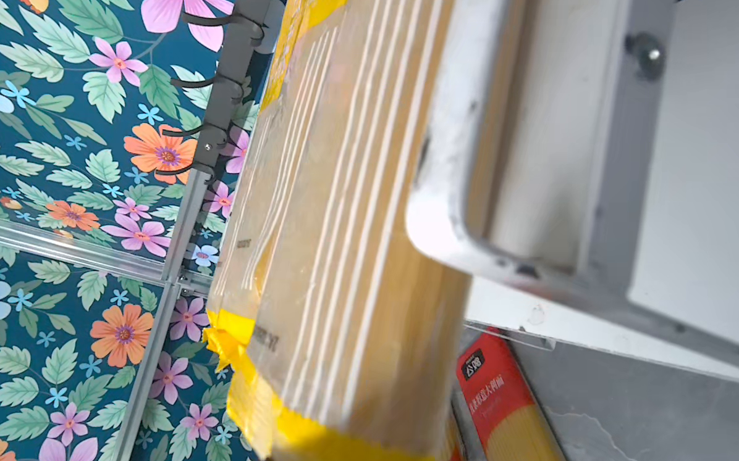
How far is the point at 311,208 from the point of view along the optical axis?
109 millimetres

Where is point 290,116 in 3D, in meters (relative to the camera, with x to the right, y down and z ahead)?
(-0.031, -0.042, 0.162)

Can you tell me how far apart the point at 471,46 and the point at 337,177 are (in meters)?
0.043

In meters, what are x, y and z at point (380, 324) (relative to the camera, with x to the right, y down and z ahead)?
(0.002, 0.016, 0.076)

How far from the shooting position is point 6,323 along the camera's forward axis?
0.695m

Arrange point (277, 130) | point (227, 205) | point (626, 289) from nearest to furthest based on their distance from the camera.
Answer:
point (626, 289) < point (277, 130) < point (227, 205)

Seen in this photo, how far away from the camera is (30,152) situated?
586 millimetres

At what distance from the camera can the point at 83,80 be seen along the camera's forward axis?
492 mm

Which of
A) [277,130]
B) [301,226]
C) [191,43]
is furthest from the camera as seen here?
[191,43]

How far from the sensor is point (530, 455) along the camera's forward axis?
41.4cm

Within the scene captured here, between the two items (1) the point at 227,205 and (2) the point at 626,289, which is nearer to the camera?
(2) the point at 626,289

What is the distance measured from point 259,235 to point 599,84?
0.392 ft

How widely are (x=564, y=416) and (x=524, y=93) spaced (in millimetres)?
439

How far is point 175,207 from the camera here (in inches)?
27.48

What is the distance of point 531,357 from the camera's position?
1.582 feet

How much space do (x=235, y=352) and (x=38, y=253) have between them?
86.6 cm

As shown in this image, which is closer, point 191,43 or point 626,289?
point 626,289

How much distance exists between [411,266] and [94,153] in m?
0.674

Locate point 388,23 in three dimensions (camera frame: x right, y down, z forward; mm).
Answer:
(4, -47, 103)

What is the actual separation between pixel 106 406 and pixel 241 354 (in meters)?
0.785

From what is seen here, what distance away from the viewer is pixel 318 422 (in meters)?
0.079

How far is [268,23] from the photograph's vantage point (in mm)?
438

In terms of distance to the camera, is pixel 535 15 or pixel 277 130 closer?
pixel 535 15
